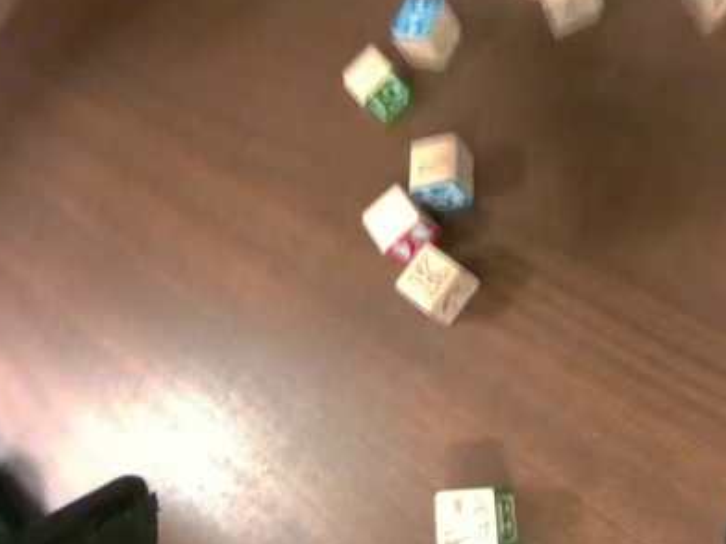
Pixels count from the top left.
Need the farther of pixel column 476, row 517 and pixel column 619, row 219 from the camera.

pixel column 619, row 219

How much distance lies between pixel column 28, row 367 and pixel column 619, row 219, point to point? No need to be exact.

20 inches

Report the depth value at pixel column 0, row 289. No need to be exact.

25 inches

How far away does pixel column 456, row 506 sit from the point where this was shot? No need to be exact.

11 inches

How much distance separates the camera from pixel column 319, row 359? No need to be exact.

16 inches

Not the pixel distance, the real one: how far is pixel column 476, row 517 from pixel column 0, row 289? No need to be exact.

22 inches

Of pixel column 28, row 367 and pixel column 271, row 330, which sits deeper in the scene?

pixel column 28, row 367

